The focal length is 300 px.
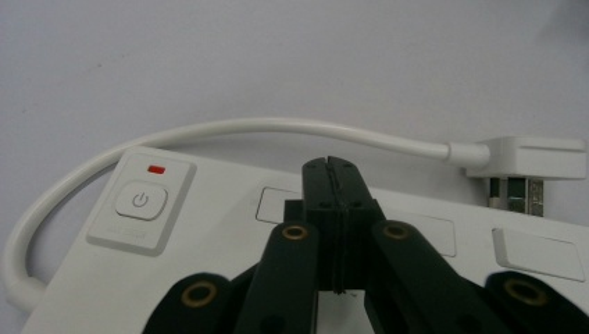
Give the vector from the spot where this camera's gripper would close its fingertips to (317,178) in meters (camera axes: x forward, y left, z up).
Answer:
(-0.020, 0.003, 0.004)

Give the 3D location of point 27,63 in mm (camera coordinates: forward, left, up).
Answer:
(182, 163, 63)

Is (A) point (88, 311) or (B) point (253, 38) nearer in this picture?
(A) point (88, 311)

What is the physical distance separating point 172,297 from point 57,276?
70 millimetres

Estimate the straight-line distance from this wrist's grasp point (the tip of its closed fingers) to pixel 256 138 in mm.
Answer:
60

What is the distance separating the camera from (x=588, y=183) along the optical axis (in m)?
0.152

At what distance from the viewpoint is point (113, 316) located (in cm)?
9.5

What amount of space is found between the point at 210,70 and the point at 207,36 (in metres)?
0.032

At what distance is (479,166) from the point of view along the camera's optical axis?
0.134 m

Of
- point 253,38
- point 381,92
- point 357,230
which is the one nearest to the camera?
point 357,230

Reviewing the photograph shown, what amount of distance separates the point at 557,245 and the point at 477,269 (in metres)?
0.033

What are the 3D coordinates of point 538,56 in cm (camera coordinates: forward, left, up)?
(19.8, -16.1, 7.3)

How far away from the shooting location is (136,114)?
165 mm

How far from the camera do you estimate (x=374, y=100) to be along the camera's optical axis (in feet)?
0.574

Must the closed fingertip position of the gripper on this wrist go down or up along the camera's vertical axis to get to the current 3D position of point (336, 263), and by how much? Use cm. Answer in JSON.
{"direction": "down", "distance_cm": 1.8}

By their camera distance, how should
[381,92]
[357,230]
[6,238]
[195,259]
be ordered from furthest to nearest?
[381,92] > [6,238] > [195,259] > [357,230]

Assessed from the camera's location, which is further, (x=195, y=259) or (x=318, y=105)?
(x=318, y=105)

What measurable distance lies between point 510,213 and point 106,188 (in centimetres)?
15.8

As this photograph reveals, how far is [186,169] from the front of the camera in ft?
0.394

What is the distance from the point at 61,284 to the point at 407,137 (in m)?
0.162

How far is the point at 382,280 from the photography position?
2.66 inches

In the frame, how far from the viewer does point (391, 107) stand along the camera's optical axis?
173 millimetres

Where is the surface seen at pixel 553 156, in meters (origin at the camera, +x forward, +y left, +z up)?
(0.120, -0.104, 0.004)

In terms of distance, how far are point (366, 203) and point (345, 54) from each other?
0.141 meters

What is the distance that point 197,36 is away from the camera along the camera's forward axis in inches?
7.80

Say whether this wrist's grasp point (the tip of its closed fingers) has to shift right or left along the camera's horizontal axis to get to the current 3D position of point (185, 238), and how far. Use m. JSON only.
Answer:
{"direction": "left", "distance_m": 0.049}

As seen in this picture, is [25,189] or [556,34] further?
[556,34]
